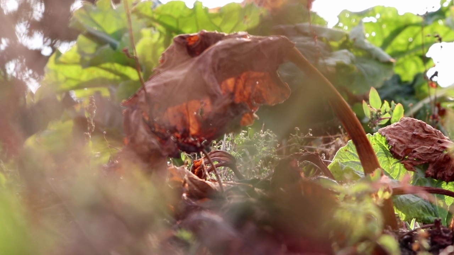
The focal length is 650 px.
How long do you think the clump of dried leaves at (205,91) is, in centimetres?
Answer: about 26.9 cm
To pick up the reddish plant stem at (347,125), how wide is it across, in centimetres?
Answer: about 2.3 cm
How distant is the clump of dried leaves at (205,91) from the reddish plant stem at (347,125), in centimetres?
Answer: about 21.3 cm
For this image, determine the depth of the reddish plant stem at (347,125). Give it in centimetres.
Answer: about 95.0 cm
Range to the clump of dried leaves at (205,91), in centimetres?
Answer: about 91.9 cm
